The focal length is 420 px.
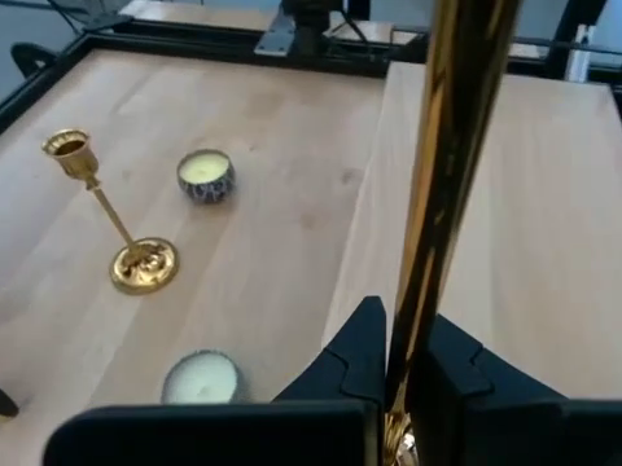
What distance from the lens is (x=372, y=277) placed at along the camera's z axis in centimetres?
24.6

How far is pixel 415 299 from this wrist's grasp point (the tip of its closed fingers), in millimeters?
41

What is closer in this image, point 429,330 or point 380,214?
point 429,330

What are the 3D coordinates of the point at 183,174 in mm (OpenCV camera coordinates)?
(-140, -65, 479)

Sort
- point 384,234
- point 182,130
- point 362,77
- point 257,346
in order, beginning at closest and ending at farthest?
point 384,234
point 257,346
point 182,130
point 362,77

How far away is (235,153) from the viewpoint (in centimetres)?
54.4

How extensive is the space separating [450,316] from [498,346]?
29 millimetres

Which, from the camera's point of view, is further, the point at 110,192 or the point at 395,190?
the point at 110,192

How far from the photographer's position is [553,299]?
0.228 metres

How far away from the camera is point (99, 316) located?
1.338 ft

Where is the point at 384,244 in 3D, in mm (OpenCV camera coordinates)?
(46, 7, 260)

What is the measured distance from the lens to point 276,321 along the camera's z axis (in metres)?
0.393

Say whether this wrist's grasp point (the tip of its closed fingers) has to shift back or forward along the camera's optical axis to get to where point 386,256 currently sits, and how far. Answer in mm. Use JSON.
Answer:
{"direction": "forward", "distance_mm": 145}

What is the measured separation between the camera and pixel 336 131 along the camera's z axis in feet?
1.851

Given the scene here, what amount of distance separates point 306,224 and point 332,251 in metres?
0.047

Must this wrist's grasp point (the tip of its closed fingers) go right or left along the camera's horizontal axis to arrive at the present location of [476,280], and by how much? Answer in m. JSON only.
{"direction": "right", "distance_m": 0.078}

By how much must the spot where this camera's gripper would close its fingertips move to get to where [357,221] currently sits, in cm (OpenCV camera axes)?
(1.1, -2.7, 16.6)

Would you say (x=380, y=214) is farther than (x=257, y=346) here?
No

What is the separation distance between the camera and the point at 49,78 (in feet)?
2.144

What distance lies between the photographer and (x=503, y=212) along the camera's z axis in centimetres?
27.1

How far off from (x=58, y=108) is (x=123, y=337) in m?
0.399

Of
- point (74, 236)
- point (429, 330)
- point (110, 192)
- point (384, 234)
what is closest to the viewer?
point (429, 330)

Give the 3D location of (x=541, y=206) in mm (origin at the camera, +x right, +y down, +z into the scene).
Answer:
(157, -18, 273)

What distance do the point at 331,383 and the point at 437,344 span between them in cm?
2.3

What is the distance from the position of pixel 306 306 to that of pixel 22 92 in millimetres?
532

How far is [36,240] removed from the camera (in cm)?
47.2

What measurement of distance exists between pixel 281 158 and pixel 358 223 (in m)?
0.284
